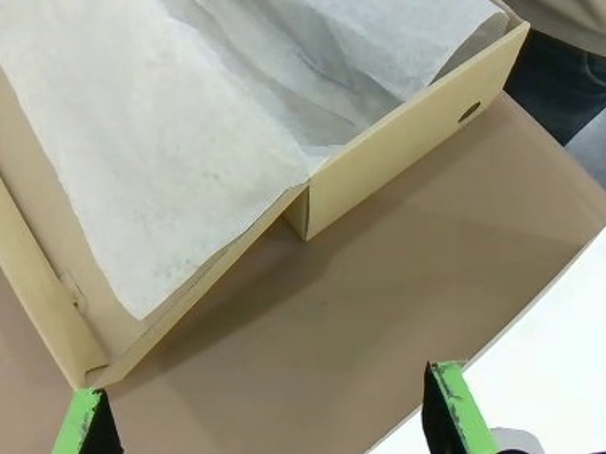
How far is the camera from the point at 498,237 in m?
0.458

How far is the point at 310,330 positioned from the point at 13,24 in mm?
364

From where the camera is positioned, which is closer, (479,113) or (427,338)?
(427,338)

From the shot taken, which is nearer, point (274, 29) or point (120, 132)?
point (120, 132)

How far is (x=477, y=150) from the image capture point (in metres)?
0.487

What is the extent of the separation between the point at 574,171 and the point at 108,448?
46.9 centimetres

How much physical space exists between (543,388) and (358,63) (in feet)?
0.938

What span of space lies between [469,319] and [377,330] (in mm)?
73

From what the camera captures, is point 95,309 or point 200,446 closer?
point 200,446

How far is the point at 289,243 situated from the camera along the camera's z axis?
45.2cm

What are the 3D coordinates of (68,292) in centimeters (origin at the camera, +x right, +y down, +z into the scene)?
(-18.6, 5.2, 43.5)

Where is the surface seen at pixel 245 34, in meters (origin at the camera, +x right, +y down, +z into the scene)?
(-0.052, -0.180, 0.523)

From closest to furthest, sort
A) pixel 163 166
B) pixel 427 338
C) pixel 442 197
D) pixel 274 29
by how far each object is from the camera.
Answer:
pixel 163 166, pixel 427 338, pixel 442 197, pixel 274 29

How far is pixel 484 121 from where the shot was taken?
1.632 ft

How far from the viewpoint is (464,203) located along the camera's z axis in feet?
1.535

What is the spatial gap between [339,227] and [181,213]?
0.133m

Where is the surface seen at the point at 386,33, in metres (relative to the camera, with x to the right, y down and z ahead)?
(0.061, -0.141, 0.407)

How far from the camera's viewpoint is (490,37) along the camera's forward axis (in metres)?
0.413

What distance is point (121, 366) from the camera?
38.8 cm

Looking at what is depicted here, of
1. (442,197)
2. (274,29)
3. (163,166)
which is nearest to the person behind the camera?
(163,166)

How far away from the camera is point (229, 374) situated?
1.362ft

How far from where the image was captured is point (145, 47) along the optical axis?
0.392m

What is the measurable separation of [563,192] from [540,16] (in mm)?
263
